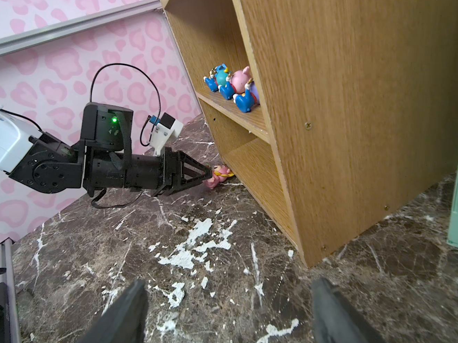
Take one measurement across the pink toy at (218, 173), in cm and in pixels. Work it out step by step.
Physical span ≈ 5.9 cm
Endpoints: (204, 183), (228, 168)
Span in the image = √((228 − 204)² + (183 − 168)²) = 28 px
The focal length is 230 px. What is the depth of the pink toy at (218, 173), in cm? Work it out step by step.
Distance from the camera = focal length × physical span ÷ span in the image = 230 × 5.9 ÷ 28 = 48.5 cm
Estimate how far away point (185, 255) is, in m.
0.36
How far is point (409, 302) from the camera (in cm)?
22.2
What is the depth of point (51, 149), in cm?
33.0
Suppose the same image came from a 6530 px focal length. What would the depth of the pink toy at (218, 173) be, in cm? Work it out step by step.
Distance from the camera = focal length × physical span ÷ span in the image = 6530 × 5.9 ÷ 28 = 1376.0 cm
